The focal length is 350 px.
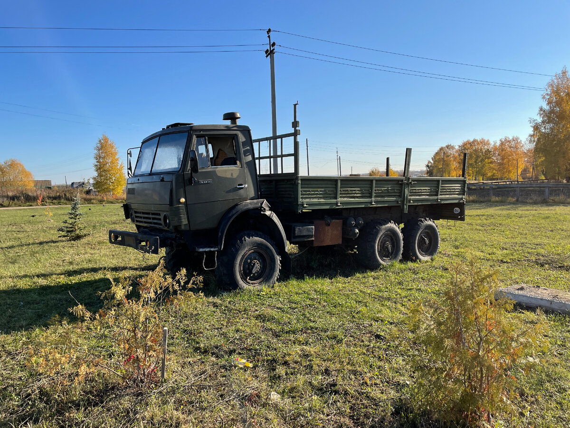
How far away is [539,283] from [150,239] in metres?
6.50

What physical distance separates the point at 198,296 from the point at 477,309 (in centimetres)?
402

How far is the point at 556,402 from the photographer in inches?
113

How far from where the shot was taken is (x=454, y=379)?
7.76 ft

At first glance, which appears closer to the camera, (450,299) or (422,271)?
(450,299)

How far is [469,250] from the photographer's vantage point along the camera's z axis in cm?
870

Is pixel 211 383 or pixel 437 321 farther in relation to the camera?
pixel 211 383

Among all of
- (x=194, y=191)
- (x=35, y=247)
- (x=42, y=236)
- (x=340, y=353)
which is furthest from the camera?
(x=42, y=236)

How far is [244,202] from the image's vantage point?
5.70 metres

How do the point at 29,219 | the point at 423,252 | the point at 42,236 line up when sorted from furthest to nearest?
the point at 29,219, the point at 42,236, the point at 423,252

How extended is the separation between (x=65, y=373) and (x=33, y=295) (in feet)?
11.7

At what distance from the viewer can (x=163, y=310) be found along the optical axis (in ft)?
16.2

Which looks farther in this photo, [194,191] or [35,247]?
[35,247]

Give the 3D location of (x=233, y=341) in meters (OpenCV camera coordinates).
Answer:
(-0.59, 1.47, 4.00)

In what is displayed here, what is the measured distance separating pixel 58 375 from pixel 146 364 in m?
0.81

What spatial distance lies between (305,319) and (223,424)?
7.15ft

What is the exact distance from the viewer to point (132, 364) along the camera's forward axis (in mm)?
2977

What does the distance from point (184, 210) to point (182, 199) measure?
0.17 metres

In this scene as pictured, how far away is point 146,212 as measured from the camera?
19.1 feet

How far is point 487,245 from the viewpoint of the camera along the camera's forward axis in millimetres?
9445

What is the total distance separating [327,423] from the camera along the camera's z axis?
262cm

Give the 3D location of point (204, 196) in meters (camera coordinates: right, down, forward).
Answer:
(-1.24, -0.27, 5.35)

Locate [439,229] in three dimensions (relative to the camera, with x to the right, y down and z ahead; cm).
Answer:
(578, 58, 1302)
